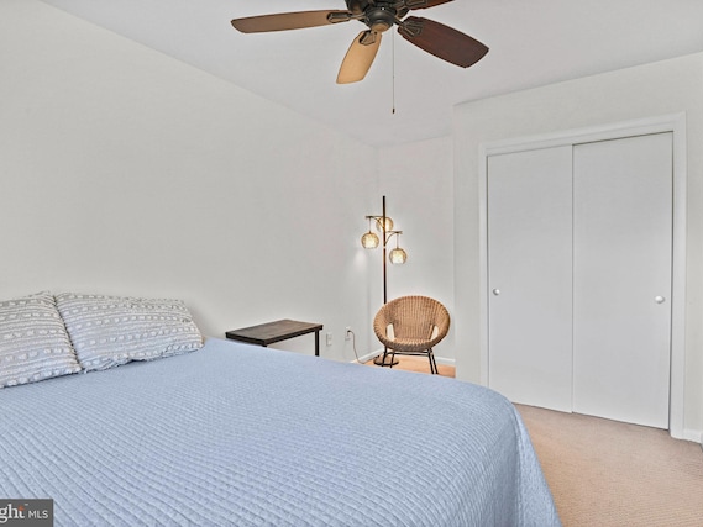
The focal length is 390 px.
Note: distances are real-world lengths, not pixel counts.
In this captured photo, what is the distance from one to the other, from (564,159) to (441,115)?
113 centimetres

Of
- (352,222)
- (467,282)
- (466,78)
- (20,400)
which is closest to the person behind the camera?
(20,400)

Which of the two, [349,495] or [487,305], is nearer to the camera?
[349,495]

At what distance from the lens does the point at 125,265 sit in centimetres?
227

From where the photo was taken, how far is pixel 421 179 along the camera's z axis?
4.31 meters

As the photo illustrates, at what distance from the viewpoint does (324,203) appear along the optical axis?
376 cm

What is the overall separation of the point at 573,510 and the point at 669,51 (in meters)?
2.71

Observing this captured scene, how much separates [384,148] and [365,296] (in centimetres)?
172

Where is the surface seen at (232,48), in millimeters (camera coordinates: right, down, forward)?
(-702, -1278, 2362)

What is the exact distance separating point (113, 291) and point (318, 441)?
171 centimetres

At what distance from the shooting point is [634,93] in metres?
2.61

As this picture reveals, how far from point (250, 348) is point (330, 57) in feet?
5.95

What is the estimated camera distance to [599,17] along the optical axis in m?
2.04

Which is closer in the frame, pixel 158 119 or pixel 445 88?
pixel 158 119

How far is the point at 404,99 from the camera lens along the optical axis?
10.3 ft

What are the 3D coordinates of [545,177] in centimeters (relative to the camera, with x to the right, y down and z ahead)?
(149, -67, 298)

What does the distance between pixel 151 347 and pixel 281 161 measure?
6.15 ft

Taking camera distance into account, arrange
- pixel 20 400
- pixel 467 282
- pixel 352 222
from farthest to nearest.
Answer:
1. pixel 352 222
2. pixel 467 282
3. pixel 20 400

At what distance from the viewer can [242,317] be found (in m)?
2.95

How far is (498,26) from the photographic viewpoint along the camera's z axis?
2115 mm

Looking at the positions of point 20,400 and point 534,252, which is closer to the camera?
point 20,400

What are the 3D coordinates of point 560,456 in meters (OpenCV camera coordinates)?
(1.25, 1.16, 2.32)

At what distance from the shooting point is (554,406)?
3.00 metres
